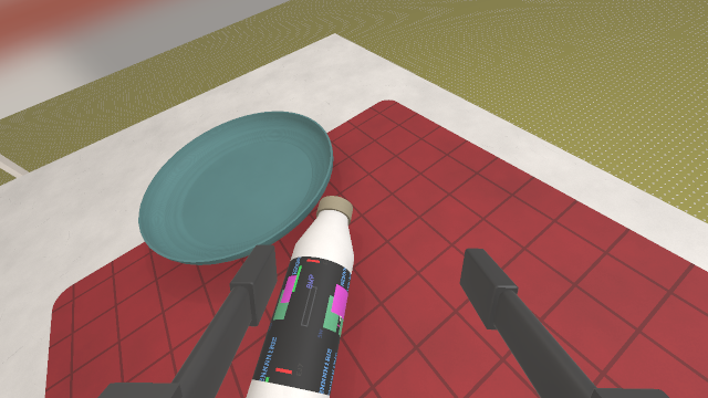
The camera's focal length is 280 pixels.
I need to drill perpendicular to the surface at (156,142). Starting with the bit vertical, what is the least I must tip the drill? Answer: ~0 deg.
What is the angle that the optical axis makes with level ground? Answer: ~50 deg.
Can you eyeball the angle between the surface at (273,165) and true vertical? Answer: ~90 deg.
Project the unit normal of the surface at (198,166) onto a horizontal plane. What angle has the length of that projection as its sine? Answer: ~24 deg.
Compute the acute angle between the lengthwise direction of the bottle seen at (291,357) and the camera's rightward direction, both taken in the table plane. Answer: ~80 deg.
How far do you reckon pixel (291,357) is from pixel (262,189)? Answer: ~19 cm.
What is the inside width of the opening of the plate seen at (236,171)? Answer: ~21 cm.
